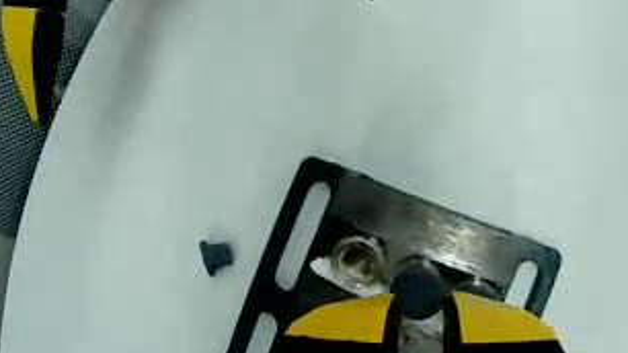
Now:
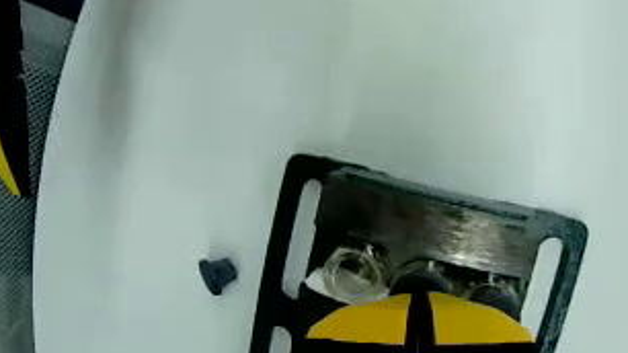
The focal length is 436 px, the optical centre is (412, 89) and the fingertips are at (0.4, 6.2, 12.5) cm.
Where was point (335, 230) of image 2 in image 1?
[343, 222]
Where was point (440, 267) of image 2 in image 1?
[434, 266]
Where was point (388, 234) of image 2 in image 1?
[389, 232]
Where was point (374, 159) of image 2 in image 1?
[379, 170]
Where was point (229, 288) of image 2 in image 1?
[223, 272]
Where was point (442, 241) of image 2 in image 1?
[438, 242]
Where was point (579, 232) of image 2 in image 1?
[553, 259]
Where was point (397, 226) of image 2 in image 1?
[398, 225]
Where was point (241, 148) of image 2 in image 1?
[251, 141]
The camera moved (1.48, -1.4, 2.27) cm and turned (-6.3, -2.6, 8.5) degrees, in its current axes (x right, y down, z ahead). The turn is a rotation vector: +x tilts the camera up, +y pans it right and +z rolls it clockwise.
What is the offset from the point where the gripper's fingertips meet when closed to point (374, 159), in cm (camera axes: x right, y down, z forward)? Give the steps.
Same point in image 1: (379, 170)
Lens distortion: small
Without the rotation = (379, 170) rotated by (6.3, 2.6, -8.5) degrees = (408, 124)
Shift in y = 124 - 159 = -35 px
Pixels from centre = 124 - 89 = 35 px
Depth = (focal length · move down - pixels from centre · move ahead) / shift = (436 · (-1.4) - 35 · 2.27) / (-35) = (-610.4 - 79.45) / (-35) = -689.85 / (-35) = 19.7 cm
Right of the camera = (x - centre x) · depth / focal length = (374 - 412) · 19.7 / 436 = -1.7 cm
Down from the camera = (y - centre y) · depth / focal length = (159 - 89) · 19.7 / 436 = 3.2 cm
Offset = (right, down, depth) - fingertips = (-1.7, 3.2, 19.7) - (0.4, 6.2, 12.5) = (-2.1, -3.0, 7.2) cm
Is that point where the fingertips would close? no
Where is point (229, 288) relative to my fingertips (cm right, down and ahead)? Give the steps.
Same point in image 1: (223, 272)
Lens distortion: significant, but it mostly cancels in the depth
Without the rotation = (223, 272) rotated by (6.3, 2.6, -8.5) degrees = (277, 238)
Shift in y = 238 - 288 = -50 px
Pixels from centre = 238 - 89 = 149 px
Depth = (focal length · move down - pixels from centre · move ahead) / shift = (436 · (-1.4) - 149 · 2.27) / (-50) = (-610.4 - 338.23) / (-50) = -948.63 / (-50) = 19.0 cm
Right of the camera ≈ -9.3 cm
Down from the camera ≈ 10.0 cm
Offset = (right, down, depth) - fingertips = (-9.3, 10.0, 19.0) - (0.4, 6.2, 12.5) = (-9.7, 3.8, 6.5) cm
Is that point where the fingertips would close? no
